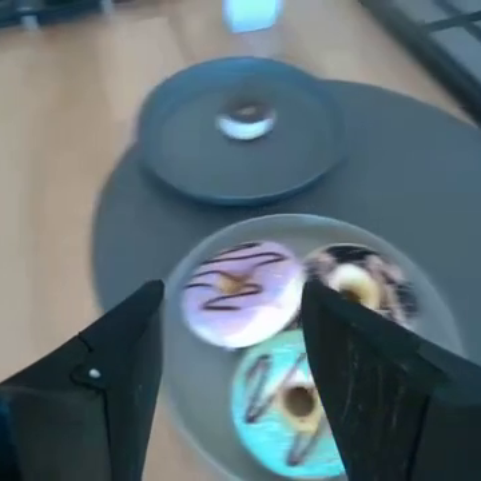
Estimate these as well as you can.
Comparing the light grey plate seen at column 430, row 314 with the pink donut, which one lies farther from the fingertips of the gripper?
The light grey plate.

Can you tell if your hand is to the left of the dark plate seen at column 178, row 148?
Nope.

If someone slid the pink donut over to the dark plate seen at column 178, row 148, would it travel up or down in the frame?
Up.

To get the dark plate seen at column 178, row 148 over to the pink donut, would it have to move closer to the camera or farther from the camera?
Closer.

